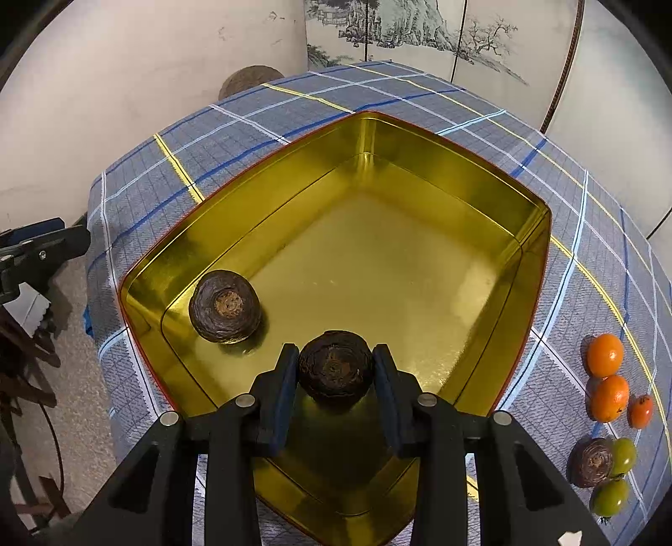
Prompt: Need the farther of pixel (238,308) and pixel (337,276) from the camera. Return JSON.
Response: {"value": "pixel (337,276)"}

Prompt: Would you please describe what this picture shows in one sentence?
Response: A black two-fingered gripper is positioned around a dark, round, fruit-like item over a shiny container on a table with a checked cloth, with a similar item nearby and small orange, green and dark round items off to the right.

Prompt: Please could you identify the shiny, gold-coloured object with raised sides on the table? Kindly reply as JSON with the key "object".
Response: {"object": "tray"}

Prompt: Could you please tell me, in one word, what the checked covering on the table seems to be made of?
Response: Fabric

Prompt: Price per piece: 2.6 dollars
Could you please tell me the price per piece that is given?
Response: 2.6 dollars

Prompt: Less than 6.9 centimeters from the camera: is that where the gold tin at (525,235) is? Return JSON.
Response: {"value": false}

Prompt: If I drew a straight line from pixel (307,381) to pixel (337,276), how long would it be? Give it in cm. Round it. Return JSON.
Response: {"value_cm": 8}

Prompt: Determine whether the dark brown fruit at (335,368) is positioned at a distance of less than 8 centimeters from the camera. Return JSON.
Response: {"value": false}

